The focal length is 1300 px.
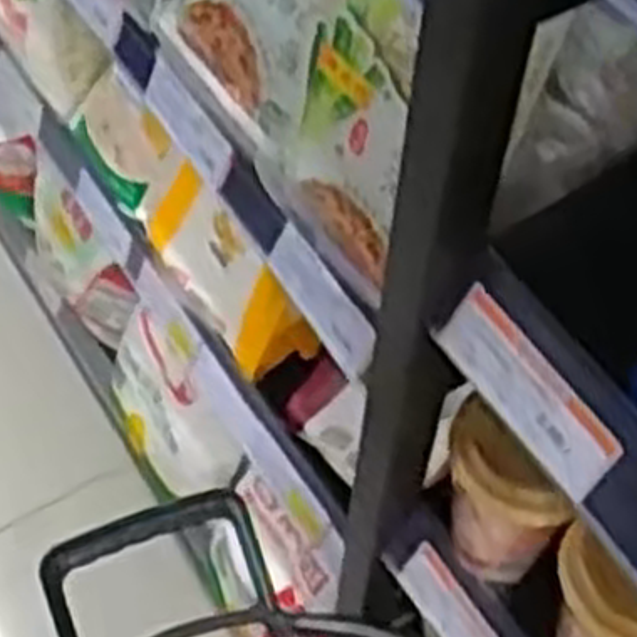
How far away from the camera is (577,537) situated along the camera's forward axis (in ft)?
2.22

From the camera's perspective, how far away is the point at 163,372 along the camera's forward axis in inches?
51.24

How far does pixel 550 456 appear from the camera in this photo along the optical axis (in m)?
0.58

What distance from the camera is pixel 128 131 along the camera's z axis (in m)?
1.04

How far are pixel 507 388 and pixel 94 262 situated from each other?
844 millimetres

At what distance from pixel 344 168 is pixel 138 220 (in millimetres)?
418

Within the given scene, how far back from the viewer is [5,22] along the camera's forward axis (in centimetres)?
110.6

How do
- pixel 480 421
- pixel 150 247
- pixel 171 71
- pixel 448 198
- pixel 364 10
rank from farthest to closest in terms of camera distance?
pixel 150 247
pixel 171 71
pixel 480 421
pixel 364 10
pixel 448 198

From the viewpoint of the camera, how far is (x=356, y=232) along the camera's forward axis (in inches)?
27.47

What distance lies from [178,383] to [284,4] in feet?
2.04

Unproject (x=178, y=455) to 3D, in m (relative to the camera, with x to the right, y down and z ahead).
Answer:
(-0.136, 0.130, 1.274)

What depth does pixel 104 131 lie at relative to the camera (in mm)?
1068

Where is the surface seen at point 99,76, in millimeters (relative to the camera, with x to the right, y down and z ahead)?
(-182, -200, 1059)

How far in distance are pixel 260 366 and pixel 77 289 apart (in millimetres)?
453

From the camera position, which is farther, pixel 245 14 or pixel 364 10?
pixel 245 14

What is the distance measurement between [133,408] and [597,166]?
2.609 ft

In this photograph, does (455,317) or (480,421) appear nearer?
(455,317)

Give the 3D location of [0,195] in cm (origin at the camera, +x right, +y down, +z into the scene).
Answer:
(-38.2, -14.6, 153.6)

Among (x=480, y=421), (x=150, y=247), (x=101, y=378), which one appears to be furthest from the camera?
(x=101, y=378)

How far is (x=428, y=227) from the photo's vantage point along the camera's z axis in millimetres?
570

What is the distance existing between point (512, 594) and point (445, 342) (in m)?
0.24

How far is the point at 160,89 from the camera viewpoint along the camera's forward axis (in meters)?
0.81
